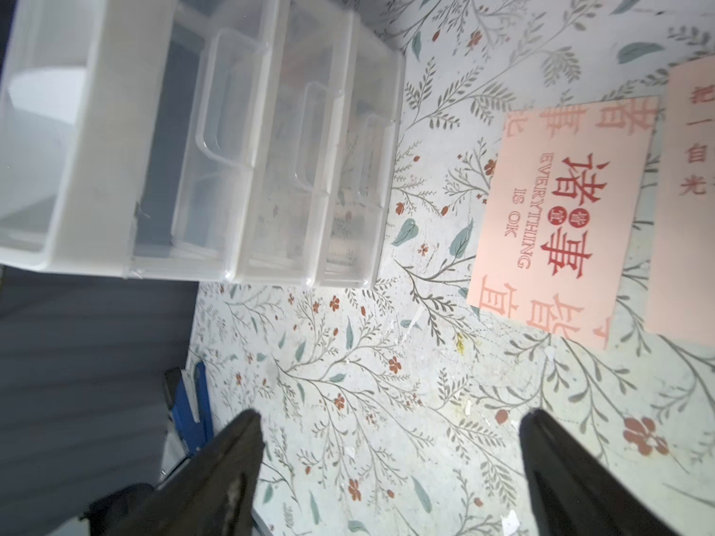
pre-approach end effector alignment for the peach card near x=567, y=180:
Right: 113 mm / up: 29 mm
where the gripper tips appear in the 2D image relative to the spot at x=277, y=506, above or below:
Above
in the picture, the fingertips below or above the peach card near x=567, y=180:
Below
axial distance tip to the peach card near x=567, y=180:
147 mm
